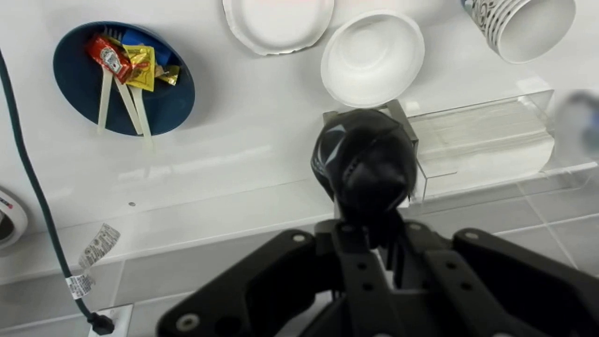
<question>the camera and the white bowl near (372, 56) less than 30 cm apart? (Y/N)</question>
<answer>N</answer>
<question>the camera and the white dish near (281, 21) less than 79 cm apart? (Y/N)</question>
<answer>Y</answer>
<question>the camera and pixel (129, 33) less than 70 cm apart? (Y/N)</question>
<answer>Y</answer>
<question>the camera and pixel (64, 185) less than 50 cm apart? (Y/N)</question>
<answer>N</answer>
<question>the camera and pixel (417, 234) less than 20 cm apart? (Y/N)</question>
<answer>Y</answer>
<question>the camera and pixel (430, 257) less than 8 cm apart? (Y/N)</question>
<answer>N</answer>
